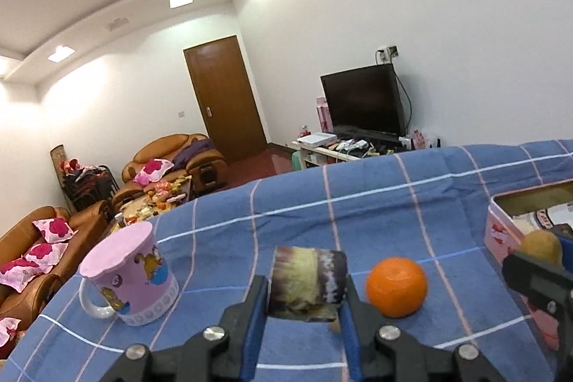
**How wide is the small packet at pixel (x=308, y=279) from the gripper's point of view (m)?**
0.03 m

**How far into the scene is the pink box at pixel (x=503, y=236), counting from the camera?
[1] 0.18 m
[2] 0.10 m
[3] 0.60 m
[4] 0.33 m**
[1] 0.18 m

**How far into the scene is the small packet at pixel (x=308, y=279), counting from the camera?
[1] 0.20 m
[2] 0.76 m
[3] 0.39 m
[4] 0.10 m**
[4] 0.10 m

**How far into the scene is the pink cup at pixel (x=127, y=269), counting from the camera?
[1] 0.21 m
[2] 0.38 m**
[1] 0.21 m

